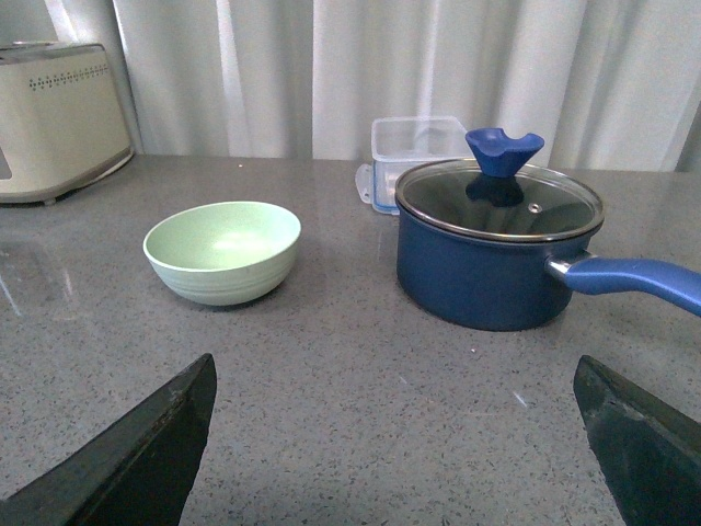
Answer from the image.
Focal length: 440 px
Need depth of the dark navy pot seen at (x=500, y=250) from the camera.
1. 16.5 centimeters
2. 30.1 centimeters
2
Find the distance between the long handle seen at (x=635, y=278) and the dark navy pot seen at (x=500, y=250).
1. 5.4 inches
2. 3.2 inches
2
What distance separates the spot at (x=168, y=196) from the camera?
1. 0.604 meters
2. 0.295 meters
1
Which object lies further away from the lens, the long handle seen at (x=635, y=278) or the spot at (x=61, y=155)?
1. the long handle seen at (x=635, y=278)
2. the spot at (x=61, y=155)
2
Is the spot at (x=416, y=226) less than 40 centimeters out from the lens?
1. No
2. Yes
2
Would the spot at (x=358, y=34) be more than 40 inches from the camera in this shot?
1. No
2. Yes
1
